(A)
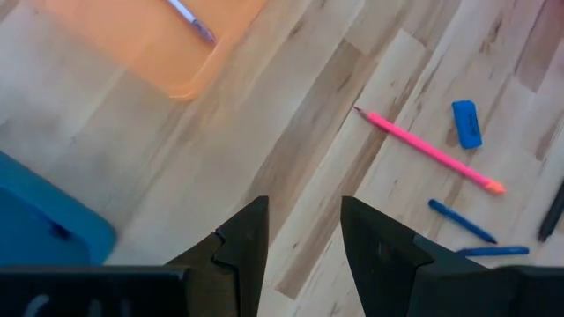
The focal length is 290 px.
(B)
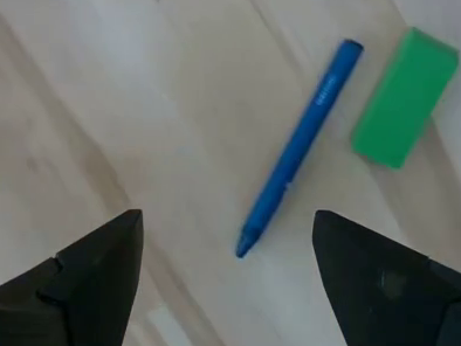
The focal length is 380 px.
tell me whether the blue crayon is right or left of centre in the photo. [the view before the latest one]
right
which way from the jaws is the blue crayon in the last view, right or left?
right
